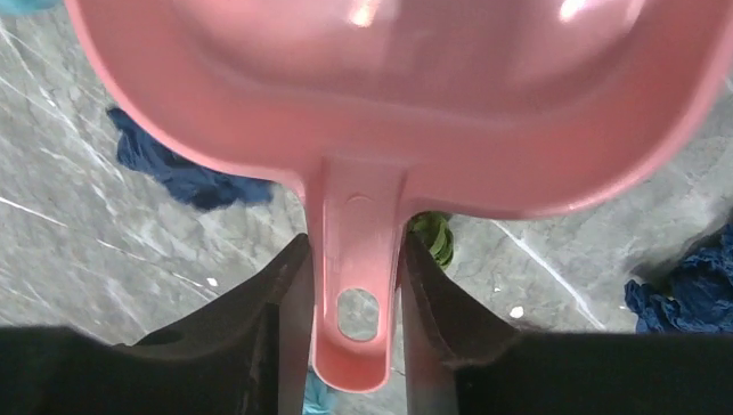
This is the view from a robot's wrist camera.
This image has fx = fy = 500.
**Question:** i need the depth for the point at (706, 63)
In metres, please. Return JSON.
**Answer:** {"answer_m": 0.092}

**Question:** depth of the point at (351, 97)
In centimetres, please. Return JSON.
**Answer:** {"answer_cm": 13.7}

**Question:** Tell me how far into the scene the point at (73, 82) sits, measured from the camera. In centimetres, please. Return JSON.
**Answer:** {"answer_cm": 17.2}

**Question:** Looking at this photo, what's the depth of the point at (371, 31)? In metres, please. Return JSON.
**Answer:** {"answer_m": 0.125}

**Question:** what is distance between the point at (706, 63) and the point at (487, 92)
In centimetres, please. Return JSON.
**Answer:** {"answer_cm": 5.0}

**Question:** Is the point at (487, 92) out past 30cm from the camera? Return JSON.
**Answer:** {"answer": false}

